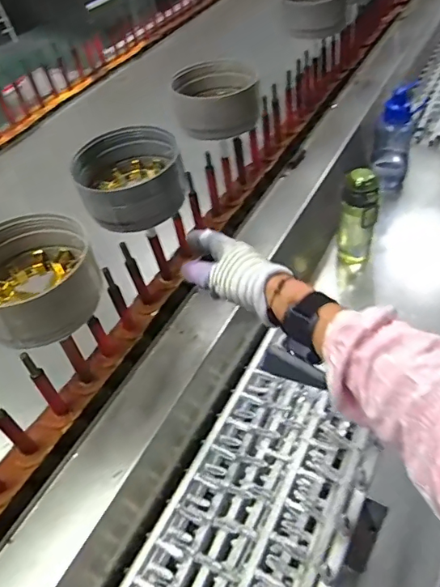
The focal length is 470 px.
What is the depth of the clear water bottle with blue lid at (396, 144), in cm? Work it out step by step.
Edge pixels: (416, 80), (382, 193)
Real size ≈ 26.9 cm
Size in pixels = √((416 − 382)² + (193 − 80)²) = 118 px
Distance = focal length × real size ÷ size in pixels = 470 × 26.9 ÷ 118 = 107.1 cm
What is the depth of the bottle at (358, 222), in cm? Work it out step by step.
Edge pixels: (364, 166), (348, 292)
Real size ≈ 25.0 cm
Size in pixels = √((364 − 348)² + (292 − 166)²) = 127 px
Distance = focal length × real size ÷ size in pixels = 470 × 25.0 ÷ 127 = 92.5 cm
